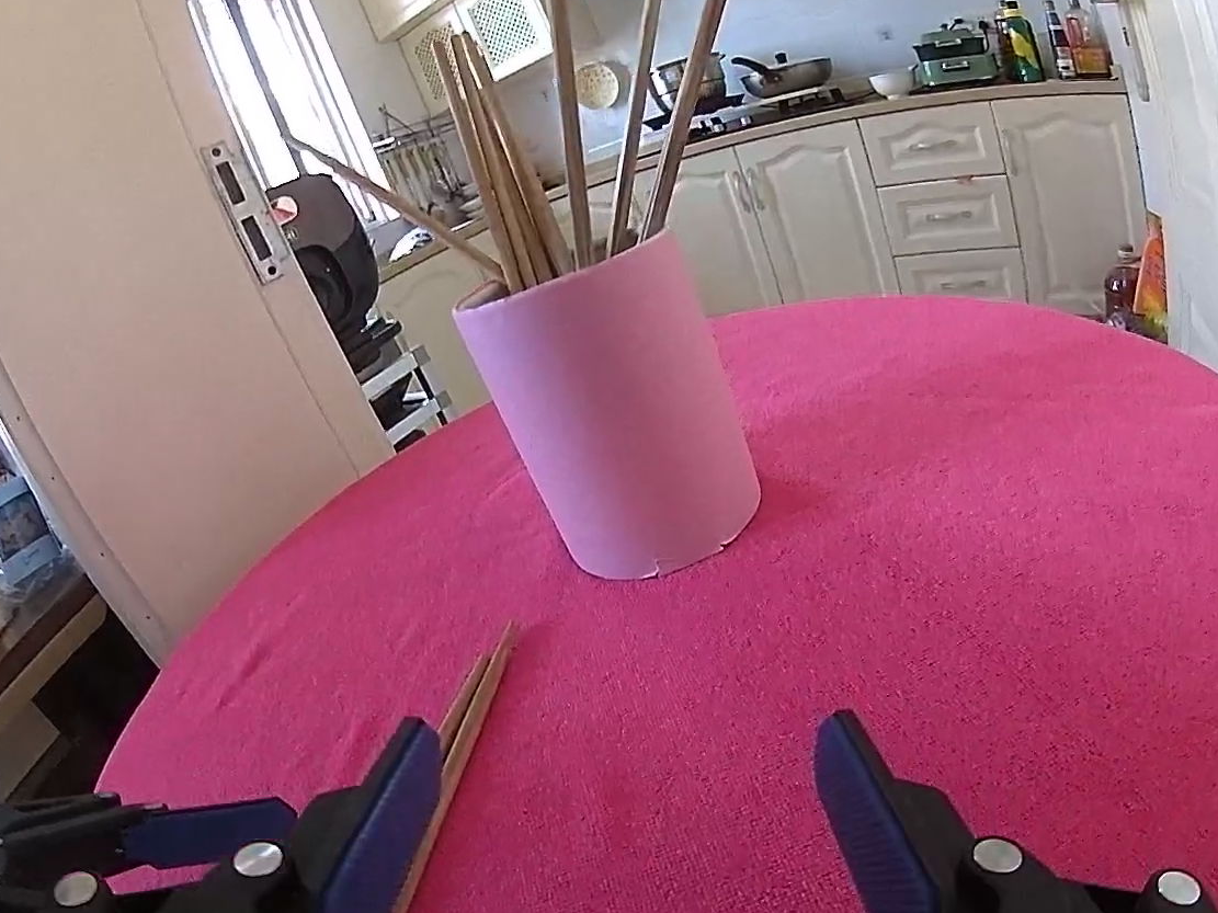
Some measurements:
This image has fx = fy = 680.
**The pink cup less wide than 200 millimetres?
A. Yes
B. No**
A.

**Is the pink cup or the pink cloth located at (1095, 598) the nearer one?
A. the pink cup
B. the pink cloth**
B.

